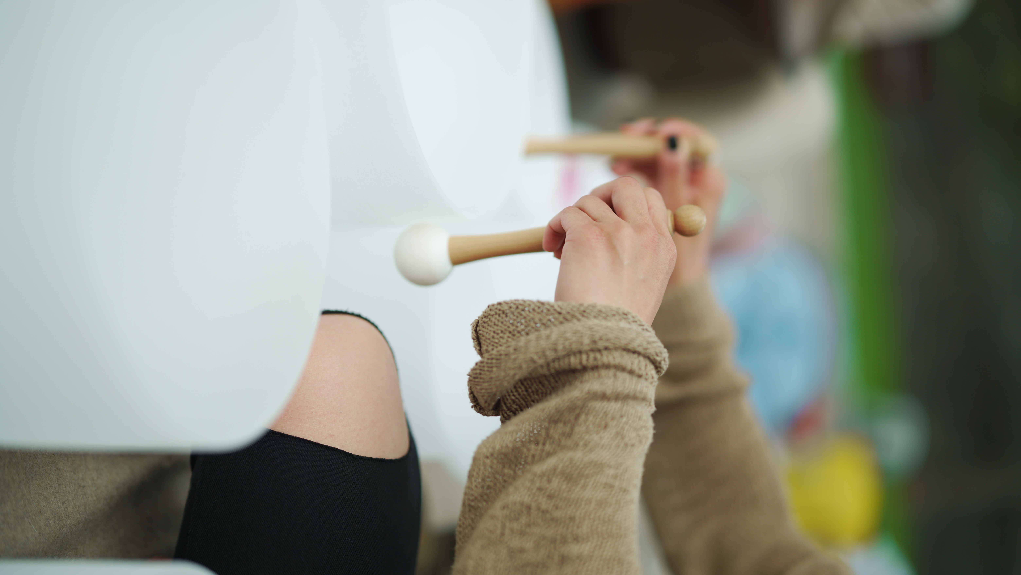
How far away does the rolled knit cuff sit from the point where this was shot in cm? Round it. Answer in a sentence.
The distance between the camera and the rolled knit cuff comes out to 50 centimetres.
What size is the rolled knit cuff along its longest edge in cm? Round it. Answer in a sentence.
At its longest, the rolled knit cuff measures roughly 12 centimetres.
